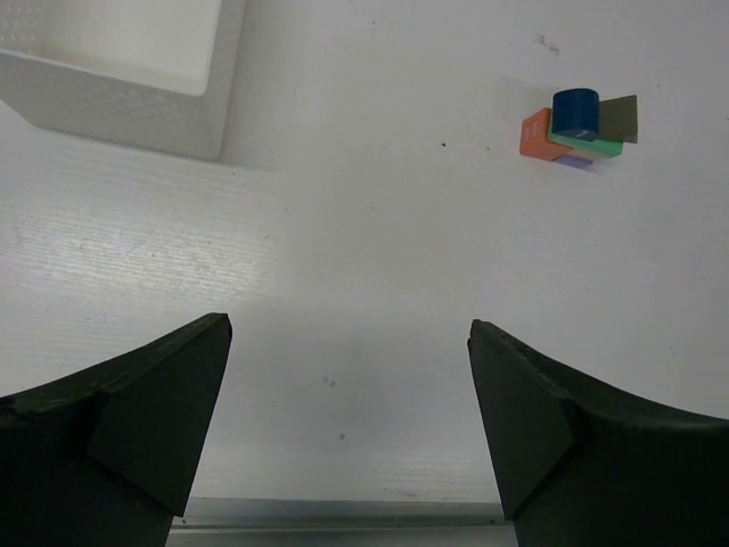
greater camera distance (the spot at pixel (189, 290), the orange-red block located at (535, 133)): orange-red block located at (535, 133)
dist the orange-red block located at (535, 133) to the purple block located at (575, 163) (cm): 5.3
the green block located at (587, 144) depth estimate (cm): 33.9
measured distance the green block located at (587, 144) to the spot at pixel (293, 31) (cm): 23.7
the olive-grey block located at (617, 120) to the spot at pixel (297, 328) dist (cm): 28.0
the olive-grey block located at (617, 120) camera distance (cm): 32.8
